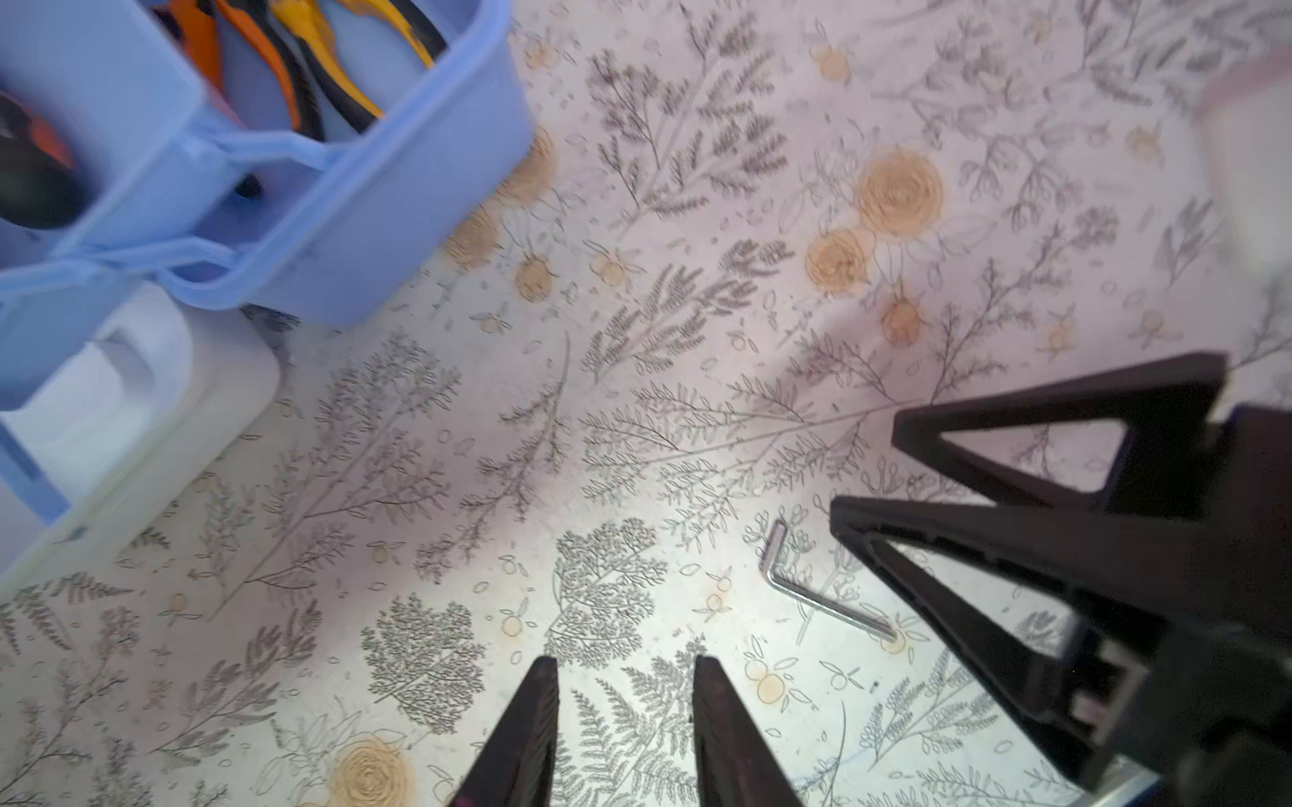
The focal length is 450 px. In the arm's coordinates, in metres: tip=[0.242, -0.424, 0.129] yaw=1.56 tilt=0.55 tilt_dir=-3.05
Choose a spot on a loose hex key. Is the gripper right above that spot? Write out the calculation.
Loose hex key: pixel (818, 594)
Where the gripper would land: (638, 559)
Gap right in the image ≈ 0.081 m
Gap up in the image ≈ -0.014 m
Image right, in the arm's axes = (cos(yaw), sin(yaw)) = (cos(1.56), sin(1.56)) = (0.011, 1.000)
Image up, in the arm's axes = (-sin(yaw), cos(yaw)) = (-1.000, 0.011)
Move = gap right × image right + gap up × image up = 0.081 × (0.011, 1.000) + (-0.014) × (-1.000, 0.011) = (0.015, 0.081) m
Goal = tip + move = (0.242, -0.424) + (0.015, 0.081) = (0.257, -0.343) m
Distance to move = √(0.015² + 0.081²) = 0.082 m
Lined up (within 0.02 m)? 0.082 ≥ 0.02, so no
